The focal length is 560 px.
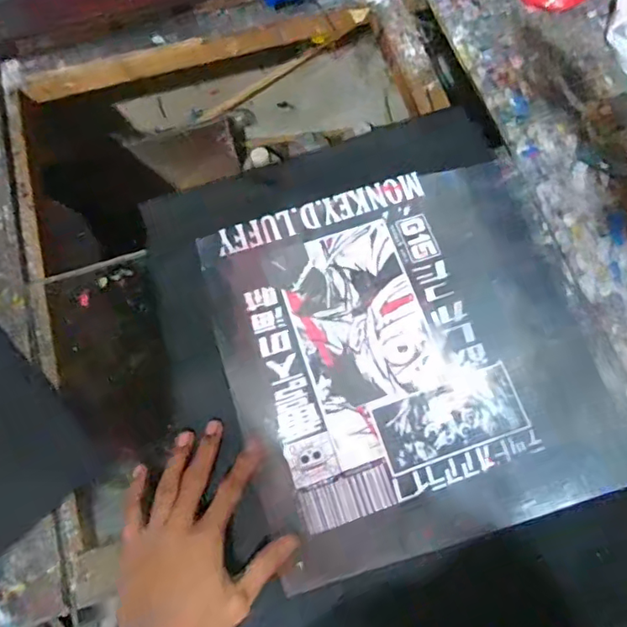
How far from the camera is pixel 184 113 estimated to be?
0.96m

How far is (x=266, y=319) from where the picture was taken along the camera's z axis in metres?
0.53

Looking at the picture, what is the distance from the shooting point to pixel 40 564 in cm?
48.7

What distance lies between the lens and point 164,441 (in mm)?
494

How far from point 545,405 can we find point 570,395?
0.082 ft

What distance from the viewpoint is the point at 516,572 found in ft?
1.52

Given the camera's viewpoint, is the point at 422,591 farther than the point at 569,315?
No

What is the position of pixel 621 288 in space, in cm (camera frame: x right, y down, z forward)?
(29.5, -2.4, 51.8)

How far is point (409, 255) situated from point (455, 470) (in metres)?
0.20

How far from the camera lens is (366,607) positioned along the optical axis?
0.45 meters

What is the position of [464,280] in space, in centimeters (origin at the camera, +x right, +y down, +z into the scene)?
(14.7, -3.2, 53.3)

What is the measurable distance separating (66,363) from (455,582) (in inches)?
15.69

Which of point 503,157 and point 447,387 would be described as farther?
point 503,157

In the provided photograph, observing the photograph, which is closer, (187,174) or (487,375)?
(487,375)

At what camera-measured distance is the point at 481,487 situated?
472 millimetres

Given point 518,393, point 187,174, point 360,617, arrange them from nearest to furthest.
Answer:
1. point 360,617
2. point 518,393
3. point 187,174

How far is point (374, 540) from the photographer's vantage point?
464mm

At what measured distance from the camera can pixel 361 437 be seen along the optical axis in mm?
489

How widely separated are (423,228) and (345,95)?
58.1 centimetres

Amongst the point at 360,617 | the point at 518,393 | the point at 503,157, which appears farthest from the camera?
the point at 503,157

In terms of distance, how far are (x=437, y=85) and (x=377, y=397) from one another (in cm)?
37.0

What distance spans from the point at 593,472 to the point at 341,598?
236mm

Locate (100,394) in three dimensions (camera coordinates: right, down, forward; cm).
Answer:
(-19.5, 7.4, 52.6)
